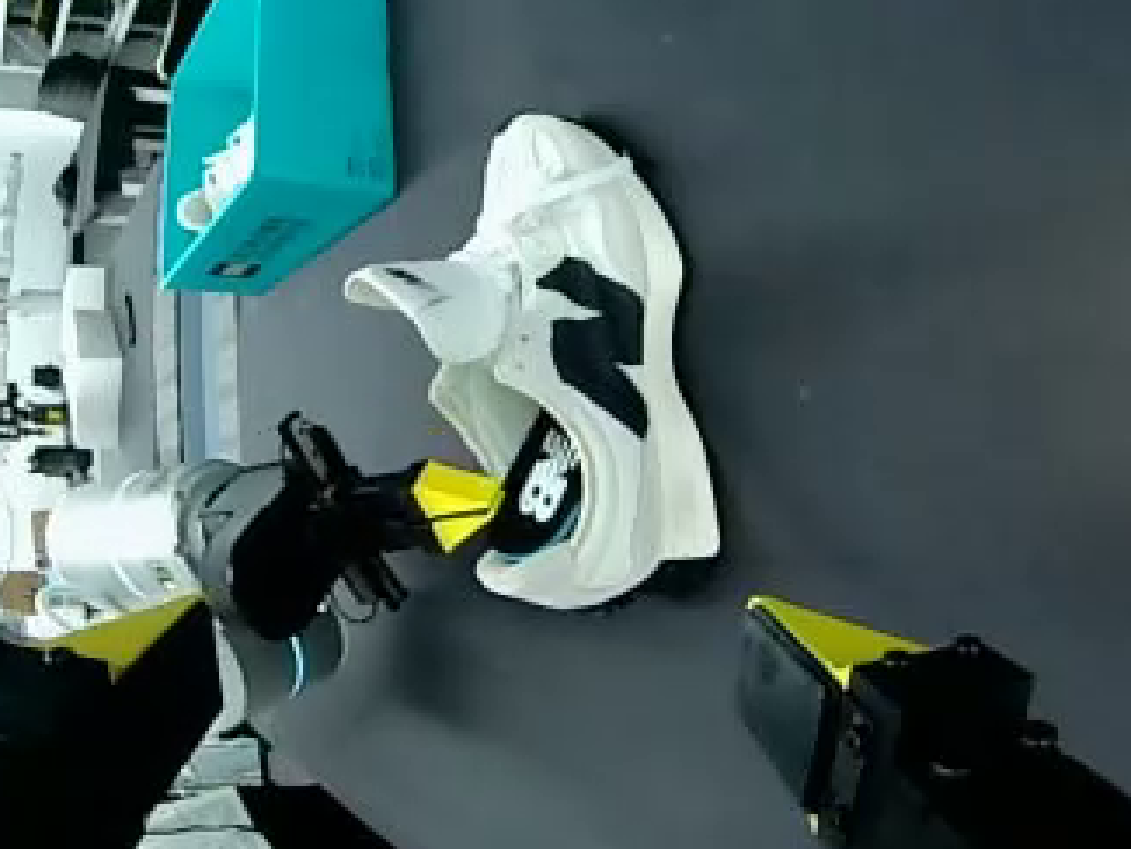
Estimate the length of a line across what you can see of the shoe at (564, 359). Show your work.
Physical size ≈ 13.5 cm
Opposite edges: (442, 417), (672, 309)
Size in the image = √((672 − 442)² + (417 − 309)²) = 254 px
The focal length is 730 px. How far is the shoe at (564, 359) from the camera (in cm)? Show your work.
Distance = focal length × physical size ÷ size in the image = 730 × 13.5 ÷ 254 = 38.8 cm
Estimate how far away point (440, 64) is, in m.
0.600
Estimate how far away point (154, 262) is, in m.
1.622
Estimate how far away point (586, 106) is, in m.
0.457
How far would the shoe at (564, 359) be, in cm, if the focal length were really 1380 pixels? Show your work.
Distance = focal length × physical size ÷ size in the image = 1380 × 13.5 ÷ 254 = 73.3 cm
